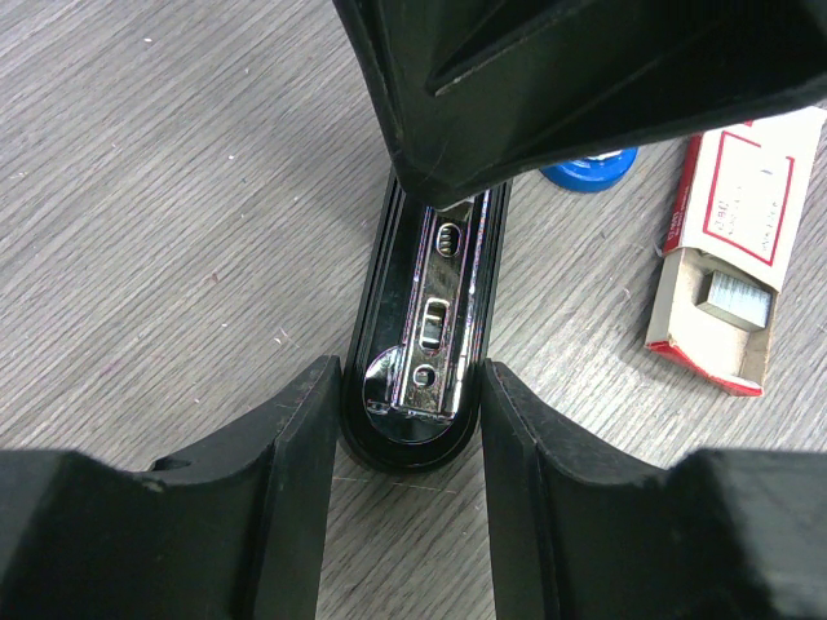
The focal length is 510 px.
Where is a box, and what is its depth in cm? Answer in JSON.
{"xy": [742, 193], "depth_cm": 16.2}
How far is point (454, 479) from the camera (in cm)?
15.0
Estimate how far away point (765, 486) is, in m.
0.033
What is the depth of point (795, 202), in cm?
16.5
